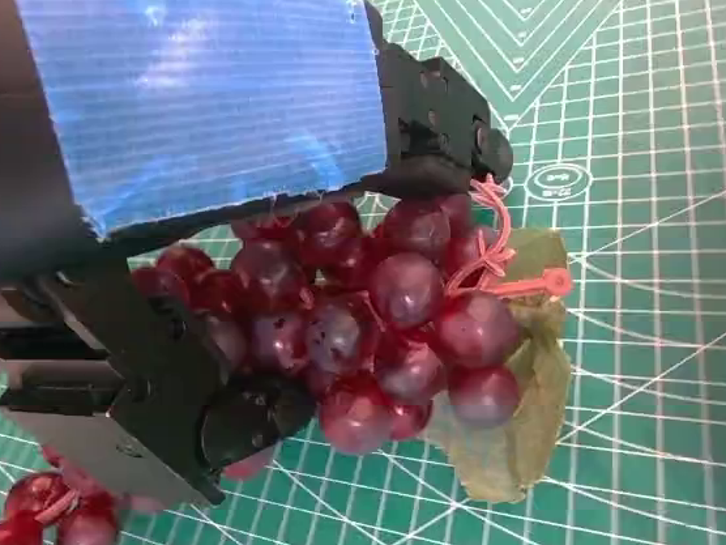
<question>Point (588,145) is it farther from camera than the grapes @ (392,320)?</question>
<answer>Yes.</answer>
